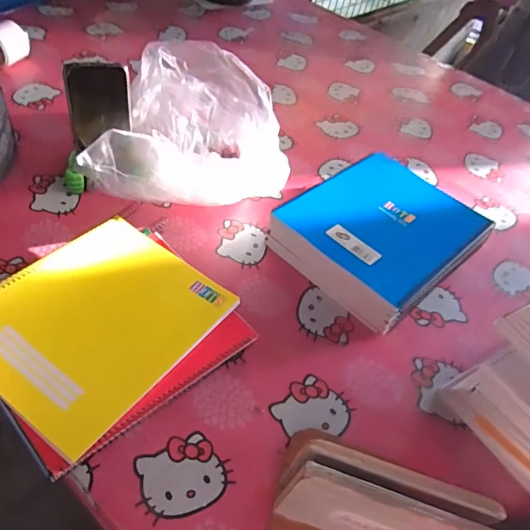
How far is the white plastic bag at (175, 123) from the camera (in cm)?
65.3
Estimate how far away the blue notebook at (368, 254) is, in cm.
59.7
